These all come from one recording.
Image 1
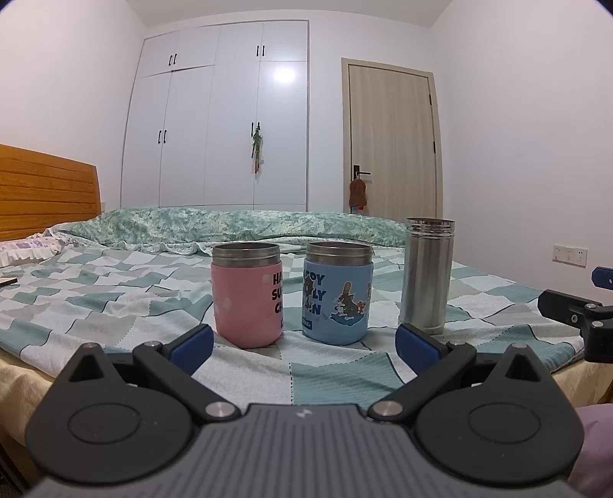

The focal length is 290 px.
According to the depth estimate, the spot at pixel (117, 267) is 0.7 meters from the camera.
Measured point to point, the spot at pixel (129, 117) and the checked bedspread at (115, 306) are 2.6 meters apart.
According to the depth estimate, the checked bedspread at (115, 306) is 0.4 meters from the camera.
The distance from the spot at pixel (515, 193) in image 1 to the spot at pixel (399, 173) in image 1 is 1.1 meters.
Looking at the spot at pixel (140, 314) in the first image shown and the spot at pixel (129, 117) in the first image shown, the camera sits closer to the spot at pixel (140, 314) in the first image shown.
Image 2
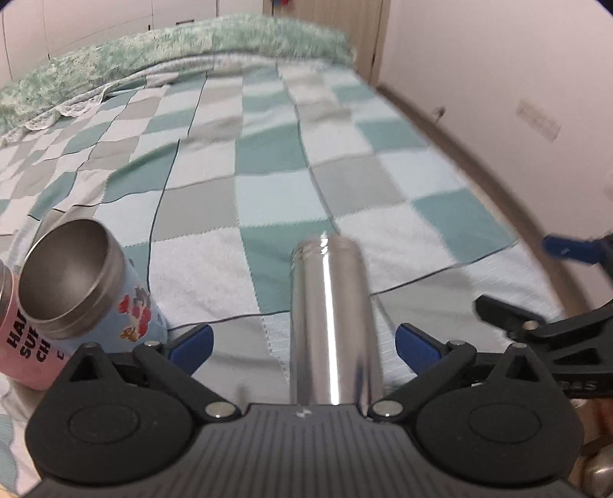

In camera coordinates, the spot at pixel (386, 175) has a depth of 0.4 meters.
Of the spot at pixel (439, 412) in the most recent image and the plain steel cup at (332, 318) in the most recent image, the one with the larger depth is the plain steel cup at (332, 318) in the most recent image.
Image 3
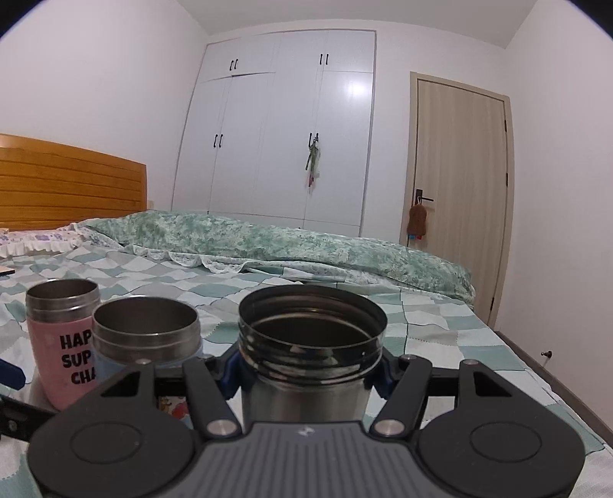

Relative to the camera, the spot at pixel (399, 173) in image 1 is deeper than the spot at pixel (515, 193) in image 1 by 0.9 meters.
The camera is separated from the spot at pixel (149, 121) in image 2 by 0.5 meters.
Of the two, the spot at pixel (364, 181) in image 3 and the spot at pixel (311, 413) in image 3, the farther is the spot at pixel (364, 181) in image 3.
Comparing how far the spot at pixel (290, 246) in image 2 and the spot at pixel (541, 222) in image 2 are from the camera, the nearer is the spot at pixel (290, 246) in image 2.
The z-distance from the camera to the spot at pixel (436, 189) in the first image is 2.3 meters.
